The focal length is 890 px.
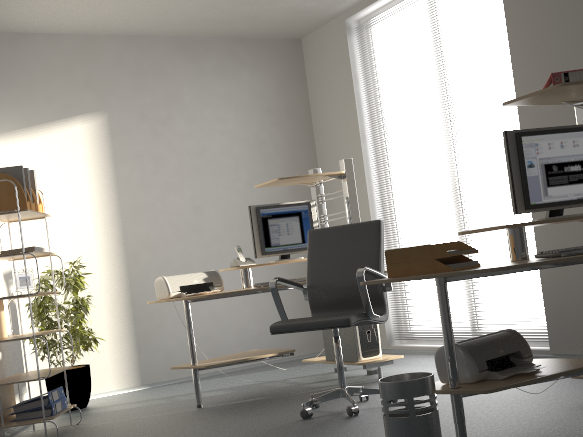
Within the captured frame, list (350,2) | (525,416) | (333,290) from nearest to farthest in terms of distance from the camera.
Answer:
(525,416)
(333,290)
(350,2)

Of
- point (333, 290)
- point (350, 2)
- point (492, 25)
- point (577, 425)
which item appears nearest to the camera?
point (577, 425)

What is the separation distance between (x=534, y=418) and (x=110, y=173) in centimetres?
460

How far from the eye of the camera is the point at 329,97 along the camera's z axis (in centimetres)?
815

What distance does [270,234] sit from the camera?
6.34 meters

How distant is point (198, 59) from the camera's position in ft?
26.3

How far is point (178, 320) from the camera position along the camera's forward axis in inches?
301

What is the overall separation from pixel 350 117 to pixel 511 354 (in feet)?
14.5

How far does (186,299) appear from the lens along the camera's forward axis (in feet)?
18.8

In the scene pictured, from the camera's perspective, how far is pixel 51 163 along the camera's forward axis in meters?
7.32

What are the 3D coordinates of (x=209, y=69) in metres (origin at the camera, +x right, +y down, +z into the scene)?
(-0.73, -1.33, 8.05)

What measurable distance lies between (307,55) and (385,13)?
49.5 inches

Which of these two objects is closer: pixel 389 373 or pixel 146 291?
pixel 389 373

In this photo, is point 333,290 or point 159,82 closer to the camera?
point 333,290

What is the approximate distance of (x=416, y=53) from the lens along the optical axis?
23.2 ft

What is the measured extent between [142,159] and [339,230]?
2.90m

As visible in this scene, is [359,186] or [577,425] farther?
[359,186]

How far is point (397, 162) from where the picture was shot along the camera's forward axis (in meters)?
7.60

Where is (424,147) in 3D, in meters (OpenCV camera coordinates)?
(1.09, -0.58, 7.24)

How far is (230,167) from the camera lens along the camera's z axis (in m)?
8.03

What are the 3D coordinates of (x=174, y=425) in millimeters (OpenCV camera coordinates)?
(-687, 1220, 5250)

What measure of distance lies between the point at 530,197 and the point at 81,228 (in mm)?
4450

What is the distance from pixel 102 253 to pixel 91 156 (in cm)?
81
